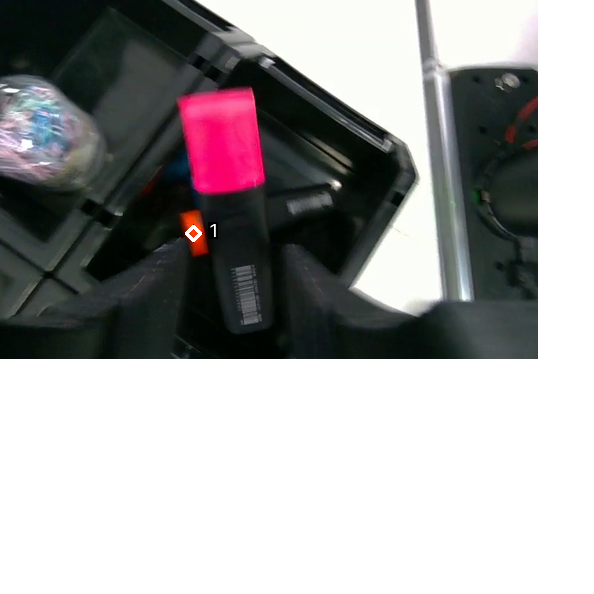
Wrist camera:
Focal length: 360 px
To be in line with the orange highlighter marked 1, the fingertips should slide 1.7cm to the left.
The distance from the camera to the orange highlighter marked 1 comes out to 14.8cm.
